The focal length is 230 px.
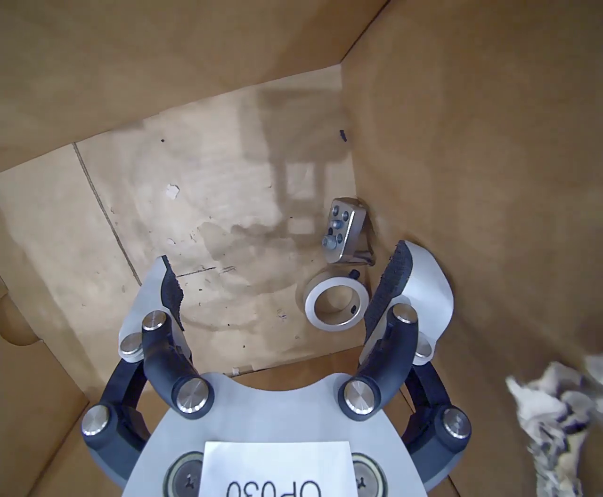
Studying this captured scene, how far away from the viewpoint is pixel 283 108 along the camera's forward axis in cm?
14.4

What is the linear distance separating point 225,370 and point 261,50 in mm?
240

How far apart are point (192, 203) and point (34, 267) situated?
0.450ft

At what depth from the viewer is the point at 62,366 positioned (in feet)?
0.654

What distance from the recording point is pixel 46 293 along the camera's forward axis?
0.175m

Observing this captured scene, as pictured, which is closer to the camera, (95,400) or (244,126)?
(244,126)

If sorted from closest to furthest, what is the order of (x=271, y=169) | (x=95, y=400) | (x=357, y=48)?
(x=357, y=48)
(x=271, y=169)
(x=95, y=400)

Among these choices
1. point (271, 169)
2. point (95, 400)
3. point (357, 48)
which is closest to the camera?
point (357, 48)

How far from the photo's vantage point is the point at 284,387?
19.4 cm

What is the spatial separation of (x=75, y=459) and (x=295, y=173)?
0.287 meters

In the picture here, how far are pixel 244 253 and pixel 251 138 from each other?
0.268 ft

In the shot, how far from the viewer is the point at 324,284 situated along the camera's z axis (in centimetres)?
16.8

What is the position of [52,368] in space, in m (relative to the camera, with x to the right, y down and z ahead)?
(-0.209, 0.113, 0.191)

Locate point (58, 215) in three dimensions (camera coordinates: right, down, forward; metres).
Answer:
(-0.163, -0.020, 0.157)

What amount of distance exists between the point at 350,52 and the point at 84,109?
0.142 m

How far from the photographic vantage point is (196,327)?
7.61 inches

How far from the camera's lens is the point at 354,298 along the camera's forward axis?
187 millimetres

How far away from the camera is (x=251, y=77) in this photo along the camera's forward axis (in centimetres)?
12.6

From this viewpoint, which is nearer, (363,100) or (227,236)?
(363,100)

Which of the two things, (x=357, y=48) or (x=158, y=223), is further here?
(x=158, y=223)

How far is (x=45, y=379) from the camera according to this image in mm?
183

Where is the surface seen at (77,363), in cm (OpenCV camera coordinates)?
(-19.1, 11.0, 19.8)

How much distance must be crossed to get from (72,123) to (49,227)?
0.089 meters
